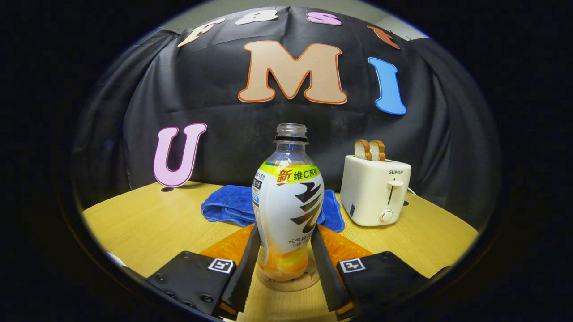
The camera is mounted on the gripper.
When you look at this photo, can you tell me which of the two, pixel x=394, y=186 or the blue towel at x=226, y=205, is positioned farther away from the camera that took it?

It's the blue towel at x=226, y=205.

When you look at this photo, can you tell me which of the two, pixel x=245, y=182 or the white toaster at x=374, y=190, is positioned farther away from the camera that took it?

It's pixel x=245, y=182.

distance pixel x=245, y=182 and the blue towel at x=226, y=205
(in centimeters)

Approximately 23.0 centimeters.

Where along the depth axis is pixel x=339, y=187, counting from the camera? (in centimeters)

Close to 46.1 centimeters.

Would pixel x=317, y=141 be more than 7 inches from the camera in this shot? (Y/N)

Y

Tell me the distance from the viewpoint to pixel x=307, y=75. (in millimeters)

Approximately 376 millimeters.

